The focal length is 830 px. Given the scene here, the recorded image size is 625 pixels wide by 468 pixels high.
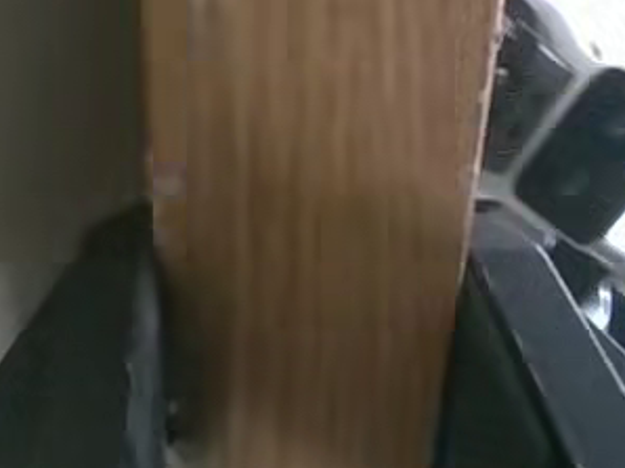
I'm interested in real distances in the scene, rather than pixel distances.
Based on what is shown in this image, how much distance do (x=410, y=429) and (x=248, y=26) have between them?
0.132ft

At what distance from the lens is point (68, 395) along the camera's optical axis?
0.062m

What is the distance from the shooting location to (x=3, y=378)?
6.3 cm

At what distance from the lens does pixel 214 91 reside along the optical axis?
0.065m

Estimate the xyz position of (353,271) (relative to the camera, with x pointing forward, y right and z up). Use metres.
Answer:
(0.073, 0.003, -0.003)

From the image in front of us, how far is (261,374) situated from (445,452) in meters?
0.018

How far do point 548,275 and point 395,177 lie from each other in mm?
17

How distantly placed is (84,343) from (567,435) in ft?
0.120

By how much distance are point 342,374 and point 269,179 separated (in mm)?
20

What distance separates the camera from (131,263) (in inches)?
2.89

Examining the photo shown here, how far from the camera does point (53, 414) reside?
0.203 feet

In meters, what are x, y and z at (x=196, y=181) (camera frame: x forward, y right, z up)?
(0.068, -0.010, 0.004)

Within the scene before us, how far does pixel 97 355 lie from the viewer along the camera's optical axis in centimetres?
6.4

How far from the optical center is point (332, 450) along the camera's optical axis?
0.268 ft

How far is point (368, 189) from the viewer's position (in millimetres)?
70

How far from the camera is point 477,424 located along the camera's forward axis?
7.1 cm

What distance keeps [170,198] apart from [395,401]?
0.028 metres

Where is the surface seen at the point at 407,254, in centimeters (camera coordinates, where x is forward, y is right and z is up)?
(7.2, 0.8, -0.2)
